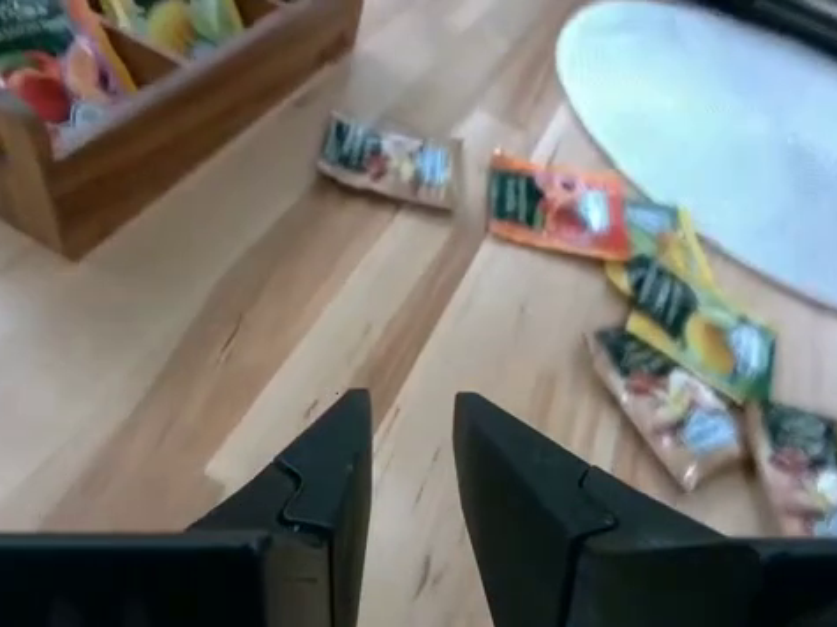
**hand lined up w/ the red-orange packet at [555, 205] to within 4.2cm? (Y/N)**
N

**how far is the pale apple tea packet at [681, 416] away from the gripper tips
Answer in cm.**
Close to 17.9cm.

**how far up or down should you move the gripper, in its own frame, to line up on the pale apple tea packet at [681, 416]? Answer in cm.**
Move the gripper 6.4cm down.

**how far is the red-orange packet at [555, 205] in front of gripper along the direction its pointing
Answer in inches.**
8.4in.

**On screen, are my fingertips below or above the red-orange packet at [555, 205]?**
The fingertips appear below the red-orange packet at [555, 205] in the 2D image.

